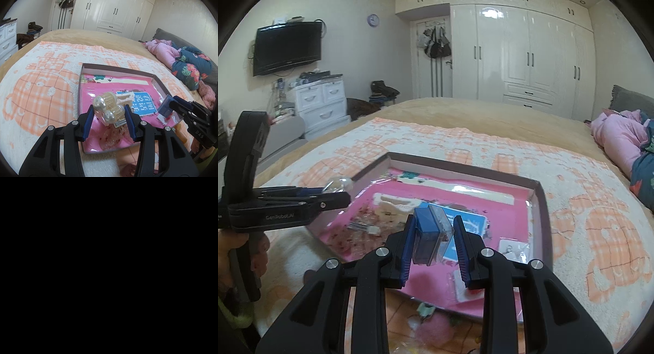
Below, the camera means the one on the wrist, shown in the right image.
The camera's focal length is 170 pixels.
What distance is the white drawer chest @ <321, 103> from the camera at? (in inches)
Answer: Approximately 43.8in.
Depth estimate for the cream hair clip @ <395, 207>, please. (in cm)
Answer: 21.0cm or so.
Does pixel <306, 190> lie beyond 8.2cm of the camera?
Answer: Yes.
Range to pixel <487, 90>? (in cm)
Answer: Roughly 216.5cm.
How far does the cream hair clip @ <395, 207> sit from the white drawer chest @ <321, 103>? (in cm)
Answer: Best guess: 147.6cm.
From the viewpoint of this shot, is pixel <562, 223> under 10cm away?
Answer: No.
